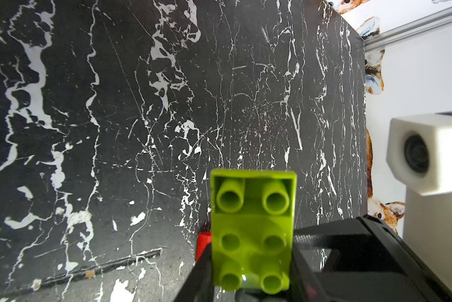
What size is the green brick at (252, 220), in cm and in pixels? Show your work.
True size ≈ 4.6 cm
Opposite edges: (250, 288), (254, 170)
Apparent size = √((254 − 250)² + (288 − 170)²) = 118 px
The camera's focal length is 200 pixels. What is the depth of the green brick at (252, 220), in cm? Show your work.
Distance from the camera = focal length × true size / apparent size = 200 × 4.6 / 118 = 7.8 cm
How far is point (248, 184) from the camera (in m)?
0.082
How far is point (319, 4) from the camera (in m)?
0.464
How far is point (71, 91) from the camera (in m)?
0.175
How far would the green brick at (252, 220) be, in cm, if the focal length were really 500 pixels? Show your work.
Distance from the camera = focal length × true size / apparent size = 500 × 4.6 / 118 = 19.5 cm
